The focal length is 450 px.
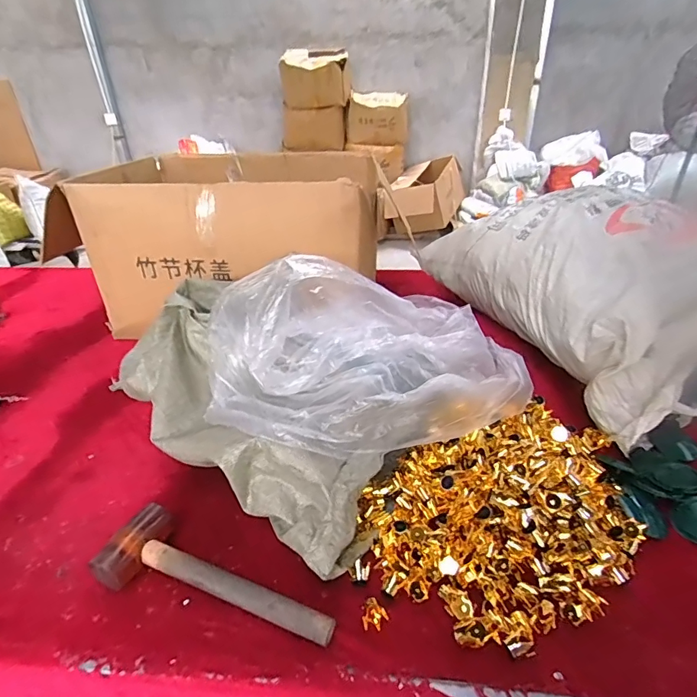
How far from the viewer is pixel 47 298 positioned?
1.398 meters

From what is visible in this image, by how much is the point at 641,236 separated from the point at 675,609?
0.674 metres

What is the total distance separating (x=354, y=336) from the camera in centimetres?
75.2

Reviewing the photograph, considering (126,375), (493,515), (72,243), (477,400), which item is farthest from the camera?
(72,243)

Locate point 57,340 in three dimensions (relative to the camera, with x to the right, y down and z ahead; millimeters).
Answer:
(-739, -19, 1161)

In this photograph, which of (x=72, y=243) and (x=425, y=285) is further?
(x=425, y=285)

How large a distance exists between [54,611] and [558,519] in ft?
2.137

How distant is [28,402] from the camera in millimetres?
946

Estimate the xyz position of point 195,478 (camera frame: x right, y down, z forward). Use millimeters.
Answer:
(-244, 210, 721)

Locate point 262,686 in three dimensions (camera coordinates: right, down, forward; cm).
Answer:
(-9.1, 35.8, 46.7)

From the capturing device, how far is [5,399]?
0.944 meters

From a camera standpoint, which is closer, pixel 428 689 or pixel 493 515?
pixel 428 689

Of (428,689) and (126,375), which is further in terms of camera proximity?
(126,375)

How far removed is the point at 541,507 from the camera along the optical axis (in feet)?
1.946

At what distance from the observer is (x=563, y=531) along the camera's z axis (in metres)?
0.577

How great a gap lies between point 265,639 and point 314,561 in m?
0.096

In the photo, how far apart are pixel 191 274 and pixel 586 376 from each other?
0.852 metres

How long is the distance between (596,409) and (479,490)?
0.944 ft

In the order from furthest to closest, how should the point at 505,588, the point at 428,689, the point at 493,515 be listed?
the point at 493,515 → the point at 505,588 → the point at 428,689

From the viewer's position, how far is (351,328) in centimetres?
74.4

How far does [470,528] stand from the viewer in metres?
0.584

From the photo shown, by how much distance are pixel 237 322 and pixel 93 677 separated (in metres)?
0.496

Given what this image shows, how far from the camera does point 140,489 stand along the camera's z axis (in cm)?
71.4
